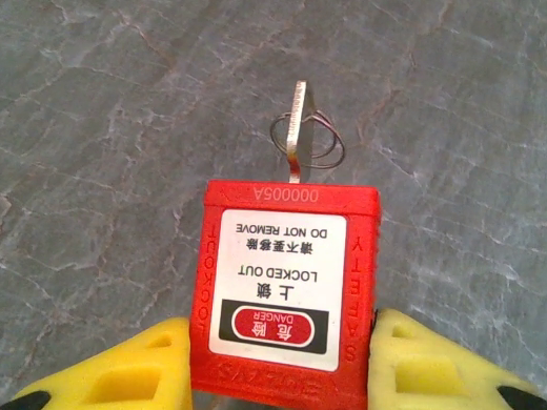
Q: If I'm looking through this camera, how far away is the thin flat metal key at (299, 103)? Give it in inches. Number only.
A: 3.7
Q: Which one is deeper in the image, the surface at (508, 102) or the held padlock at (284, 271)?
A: surface at (508, 102)
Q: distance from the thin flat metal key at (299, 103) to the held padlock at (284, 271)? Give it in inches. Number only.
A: 1.5
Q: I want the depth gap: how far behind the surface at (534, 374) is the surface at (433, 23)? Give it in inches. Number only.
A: 2.1
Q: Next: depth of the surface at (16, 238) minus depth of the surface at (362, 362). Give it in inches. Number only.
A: 2.6
